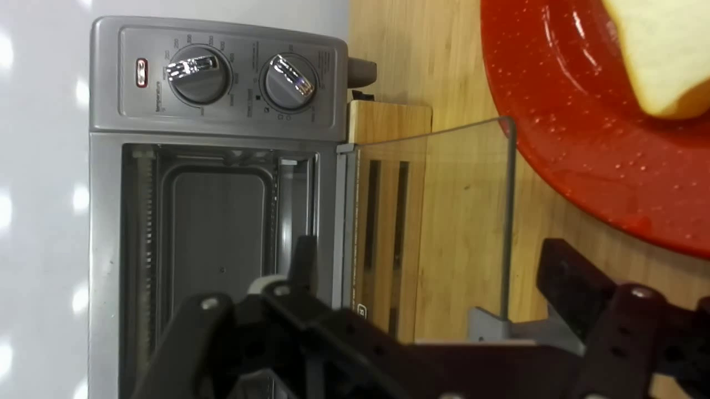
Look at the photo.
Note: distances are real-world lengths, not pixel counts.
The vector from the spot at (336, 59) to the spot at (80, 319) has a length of 0.491 meters.
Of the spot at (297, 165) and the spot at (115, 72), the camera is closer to the spot at (115, 72).
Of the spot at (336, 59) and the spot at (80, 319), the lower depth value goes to the spot at (336, 59).
